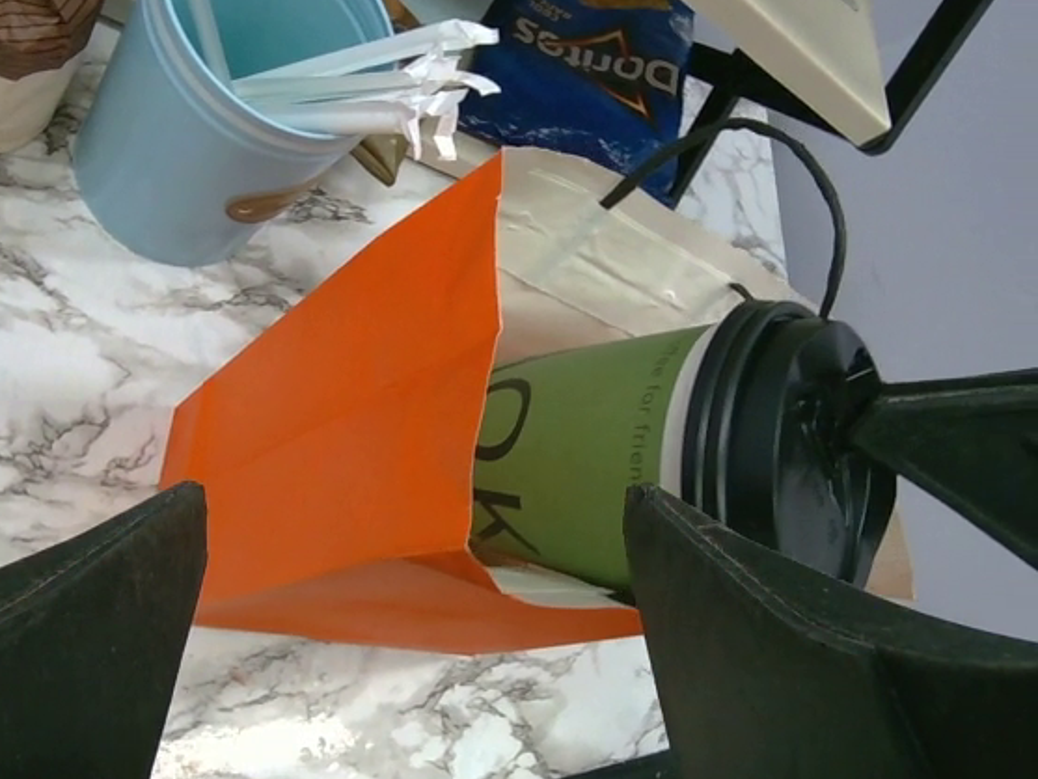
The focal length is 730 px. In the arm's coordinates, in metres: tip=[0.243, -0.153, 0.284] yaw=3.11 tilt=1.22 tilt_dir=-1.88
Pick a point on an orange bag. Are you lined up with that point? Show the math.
Orange bag: pixel (327, 442)
Going straight down, the gripper lands at: (105, 559)
Error right in the picture ≈ 0.014 m
Error up in the picture ≈ 0.026 m
Picture right, in the arm's axes = (cos(yaw), sin(yaw)) = (cos(3.11), sin(3.11)) = (-1.000, 0.032)
Picture up, in the arm's axes = (-sin(yaw), cos(yaw)) = (-0.032, -1.000)
Move = error right × picture right + error up × picture up = 0.014 × (-1.000, 0.032) + 0.026 × (-0.032, -1.000) = (-0.015, -0.026) m
New position = tip + move = (0.243, -0.153) + (-0.015, -0.026) = (0.228, -0.179) m
Distance to move = √((-0.015)² + (-0.026)²) = 0.030 m
Lined up (within 0.02 m)? 0.030 ≥ 0.02, so no
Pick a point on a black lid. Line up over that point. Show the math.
Black lid: pixel (787, 377)
Going straight down, the gripper lands at: (105, 559)
Error right in the picture ≈ 0.065 m
Error up in the picture ≈ 0.027 m
Picture right, in the arm's axes = (cos(yaw), sin(yaw)) = (cos(3.11), sin(3.11)) = (-1.000, 0.032)
Picture up, in the arm's axes = (-sin(yaw), cos(yaw)) = (-0.032, -1.000)
Move = error right × picture right + error up × picture up = 0.065 × (-1.000, 0.032) + 0.027 × (-0.032, -1.000) = (-0.066, -0.025) m
New position = tip + move = (0.243, -0.153) + (-0.066, -0.025) = (0.177, -0.178) m
Distance to move = √((-0.066)² + (-0.025)²) = 0.071 m
Already lined up (within 0.02 m)? 0.071 ≥ 0.02, so no
